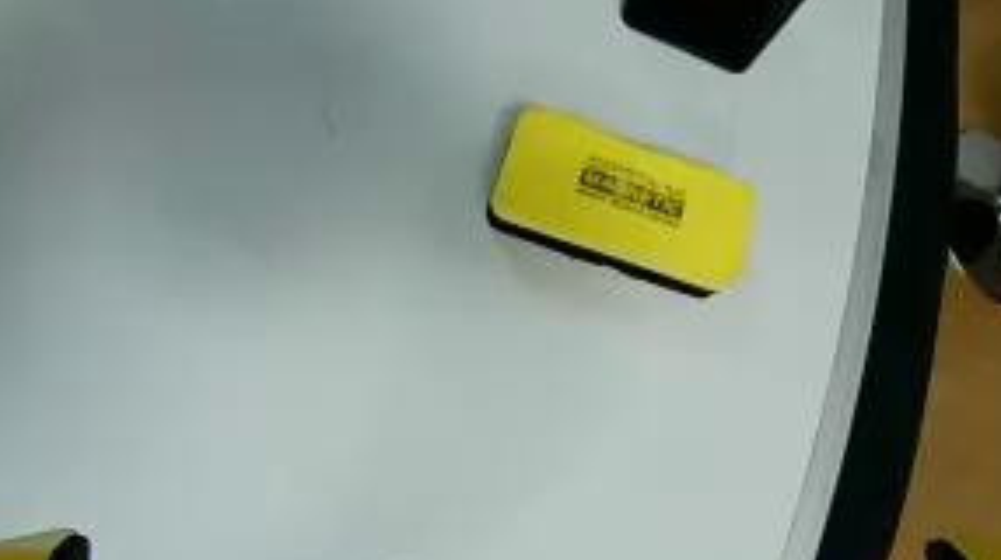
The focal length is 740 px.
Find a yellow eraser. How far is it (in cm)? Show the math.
Pixel: (586, 194)
Edge pixels: (506, 163), (746, 248)
Span in pixels = sqrt((746 - 506)^2 + (248 - 163)^2) = 255 px
Real span: about 10.8 cm
Depth = focal length * real span / span in pixels = 740 * 10.8 / 255 = 31.3 cm
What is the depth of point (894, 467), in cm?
31.2
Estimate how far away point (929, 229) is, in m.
0.354
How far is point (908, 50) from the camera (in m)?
0.387
